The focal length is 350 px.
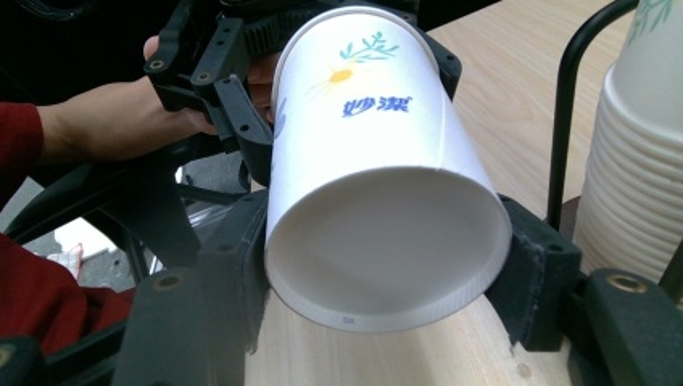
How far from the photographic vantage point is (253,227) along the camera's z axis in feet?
0.249

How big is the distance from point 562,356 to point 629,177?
96 mm

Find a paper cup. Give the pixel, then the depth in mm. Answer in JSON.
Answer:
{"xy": [379, 161], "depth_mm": 62}

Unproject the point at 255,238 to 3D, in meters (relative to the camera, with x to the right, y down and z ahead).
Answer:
(-0.018, 0.010, 0.073)

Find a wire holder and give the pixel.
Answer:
(567, 103)

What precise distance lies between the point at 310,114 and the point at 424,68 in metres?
0.051

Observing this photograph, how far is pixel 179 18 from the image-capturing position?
156 mm

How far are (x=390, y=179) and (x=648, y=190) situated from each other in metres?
0.104

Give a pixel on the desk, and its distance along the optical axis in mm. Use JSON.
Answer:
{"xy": [516, 73], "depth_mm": 333}

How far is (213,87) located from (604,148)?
148mm

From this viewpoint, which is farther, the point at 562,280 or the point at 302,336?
the point at 302,336

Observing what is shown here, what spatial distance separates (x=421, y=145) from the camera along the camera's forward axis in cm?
6.6

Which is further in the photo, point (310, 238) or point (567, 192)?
point (567, 192)

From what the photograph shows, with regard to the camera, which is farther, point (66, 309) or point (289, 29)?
point (66, 309)

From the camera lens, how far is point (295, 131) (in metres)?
0.078

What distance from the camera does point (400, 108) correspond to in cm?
7.2

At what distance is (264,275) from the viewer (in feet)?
0.254

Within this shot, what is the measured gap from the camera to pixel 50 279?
0.314 meters

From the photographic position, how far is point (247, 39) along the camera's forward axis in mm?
163

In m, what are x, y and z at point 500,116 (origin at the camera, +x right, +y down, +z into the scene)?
(0.136, -0.065, 0.298)
